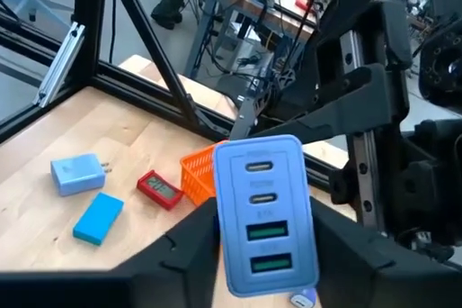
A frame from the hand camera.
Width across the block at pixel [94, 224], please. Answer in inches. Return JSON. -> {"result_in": 1.4}
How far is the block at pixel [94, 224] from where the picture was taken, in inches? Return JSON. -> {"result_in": 13.7}
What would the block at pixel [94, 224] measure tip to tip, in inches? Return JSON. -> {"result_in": 2.5}
